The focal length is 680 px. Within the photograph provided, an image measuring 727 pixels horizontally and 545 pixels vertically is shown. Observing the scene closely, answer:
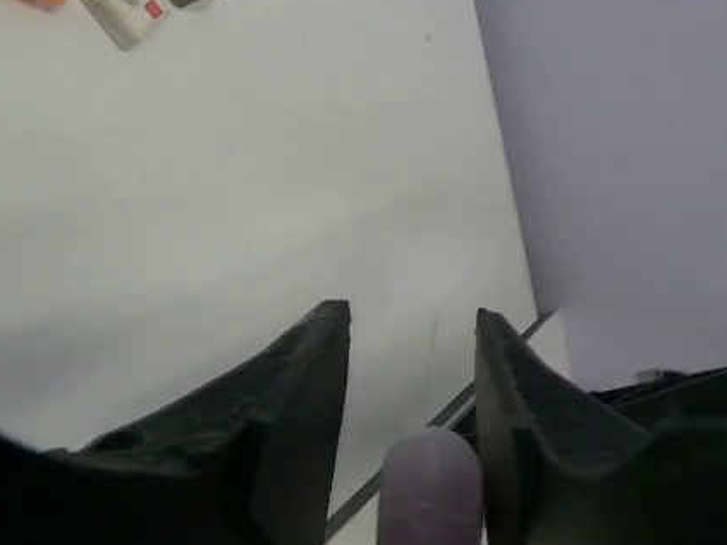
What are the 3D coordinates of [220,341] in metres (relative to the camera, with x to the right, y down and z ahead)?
(-0.083, 0.040, 0.410)

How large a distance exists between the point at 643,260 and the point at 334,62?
440 millimetres

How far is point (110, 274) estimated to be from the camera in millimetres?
357

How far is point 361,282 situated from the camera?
52.7cm

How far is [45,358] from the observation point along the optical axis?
32.8 centimetres

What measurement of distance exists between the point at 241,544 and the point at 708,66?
2.402ft

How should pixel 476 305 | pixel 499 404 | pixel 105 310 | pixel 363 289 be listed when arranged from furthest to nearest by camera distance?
pixel 476 305 → pixel 363 289 → pixel 105 310 → pixel 499 404

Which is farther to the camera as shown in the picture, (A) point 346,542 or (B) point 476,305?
(B) point 476,305

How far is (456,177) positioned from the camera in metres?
0.665

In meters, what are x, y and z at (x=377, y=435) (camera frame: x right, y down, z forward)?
(0.012, 0.125, 0.525)

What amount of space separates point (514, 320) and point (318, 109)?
0.366 m

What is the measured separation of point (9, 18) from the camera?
12.79 inches

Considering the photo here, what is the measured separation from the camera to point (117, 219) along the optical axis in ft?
1.189

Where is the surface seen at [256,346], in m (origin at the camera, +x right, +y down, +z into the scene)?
(-0.065, 0.046, 0.434)

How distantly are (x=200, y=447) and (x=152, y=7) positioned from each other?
350 millimetres

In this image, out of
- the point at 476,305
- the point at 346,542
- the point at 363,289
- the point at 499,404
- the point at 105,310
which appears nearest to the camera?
the point at 499,404

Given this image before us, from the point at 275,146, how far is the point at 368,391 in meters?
0.196

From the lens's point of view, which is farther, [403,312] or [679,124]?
[679,124]

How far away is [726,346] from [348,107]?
0.510 meters

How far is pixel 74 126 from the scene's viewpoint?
0.347 m

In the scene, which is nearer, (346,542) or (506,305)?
(346,542)

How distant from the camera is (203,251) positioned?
406 mm

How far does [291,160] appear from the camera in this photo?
472mm
